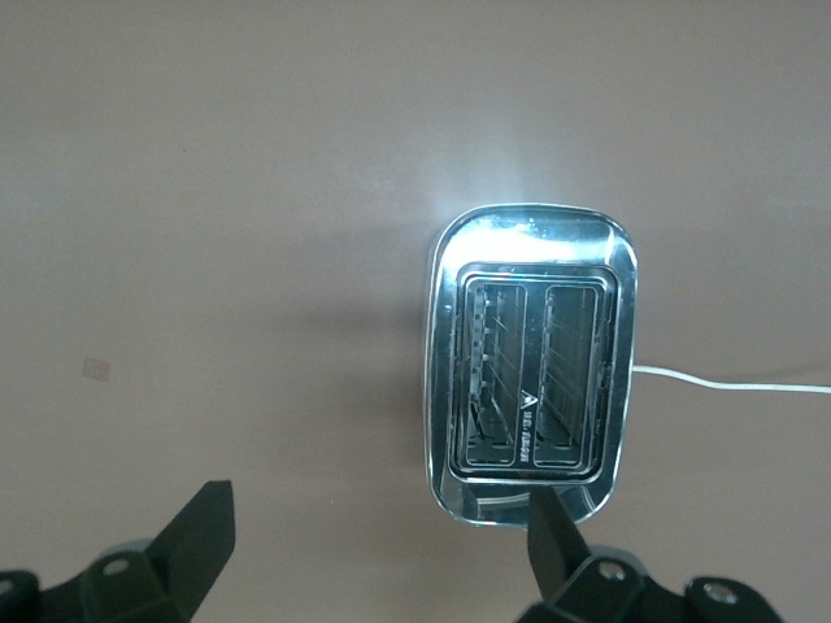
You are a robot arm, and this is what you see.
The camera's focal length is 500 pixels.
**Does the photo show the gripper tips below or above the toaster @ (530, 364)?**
Below.

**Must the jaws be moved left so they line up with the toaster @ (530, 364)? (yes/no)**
no

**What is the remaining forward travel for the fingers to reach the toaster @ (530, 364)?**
Roughly 218 millimeters.

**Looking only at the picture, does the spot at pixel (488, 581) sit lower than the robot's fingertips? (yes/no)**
Yes.

